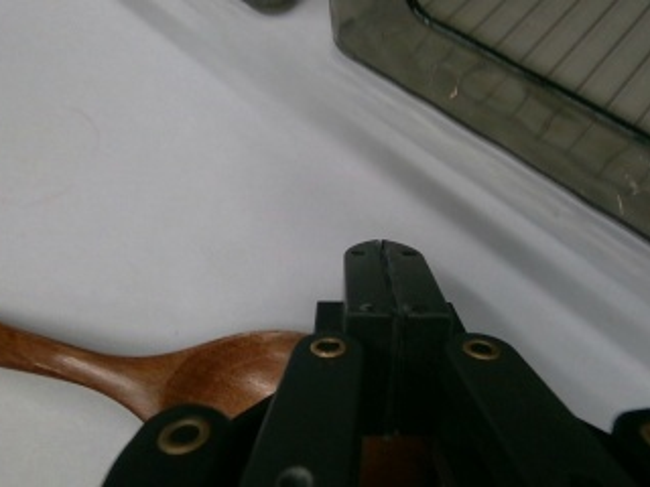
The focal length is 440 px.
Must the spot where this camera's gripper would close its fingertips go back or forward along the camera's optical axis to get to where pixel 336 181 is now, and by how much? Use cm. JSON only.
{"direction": "forward", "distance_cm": 1.9}

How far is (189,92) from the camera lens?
5.98 inches

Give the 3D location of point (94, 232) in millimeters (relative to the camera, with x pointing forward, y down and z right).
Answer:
(134, -3, -69)

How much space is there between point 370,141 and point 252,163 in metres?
0.037

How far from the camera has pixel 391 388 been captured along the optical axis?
7.7 cm

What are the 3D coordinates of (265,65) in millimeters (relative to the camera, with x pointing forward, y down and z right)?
(153, -62, -21)

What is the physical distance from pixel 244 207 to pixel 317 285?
3.3 centimetres

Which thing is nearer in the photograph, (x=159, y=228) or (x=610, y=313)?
(x=610, y=313)

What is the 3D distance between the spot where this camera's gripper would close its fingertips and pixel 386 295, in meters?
0.033

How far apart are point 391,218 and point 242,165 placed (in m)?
0.049

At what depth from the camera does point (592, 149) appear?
0.417 feet

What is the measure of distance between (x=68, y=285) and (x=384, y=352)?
99mm

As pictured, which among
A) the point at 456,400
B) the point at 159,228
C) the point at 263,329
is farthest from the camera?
the point at 159,228

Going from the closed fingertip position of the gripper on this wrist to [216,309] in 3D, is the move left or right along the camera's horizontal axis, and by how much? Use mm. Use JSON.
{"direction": "left", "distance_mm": 41}

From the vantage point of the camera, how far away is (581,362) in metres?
0.104

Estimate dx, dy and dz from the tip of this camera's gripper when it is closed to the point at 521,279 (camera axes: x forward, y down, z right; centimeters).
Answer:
(0.1, 0.3, 4.0)

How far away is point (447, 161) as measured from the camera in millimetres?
132

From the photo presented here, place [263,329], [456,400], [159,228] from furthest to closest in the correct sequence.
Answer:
1. [159,228]
2. [263,329]
3. [456,400]

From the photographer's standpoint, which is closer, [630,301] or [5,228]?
[630,301]

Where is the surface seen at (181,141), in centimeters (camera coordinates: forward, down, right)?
(14.4, -3.3, -4.6)

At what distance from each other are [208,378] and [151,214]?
6.3 cm

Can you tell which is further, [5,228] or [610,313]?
[5,228]

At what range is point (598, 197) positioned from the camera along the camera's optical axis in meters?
0.123

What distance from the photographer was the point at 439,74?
0.447 ft

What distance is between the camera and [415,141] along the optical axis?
13.6 centimetres

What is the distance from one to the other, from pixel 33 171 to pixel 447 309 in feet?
0.462

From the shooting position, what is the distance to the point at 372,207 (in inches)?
4.98
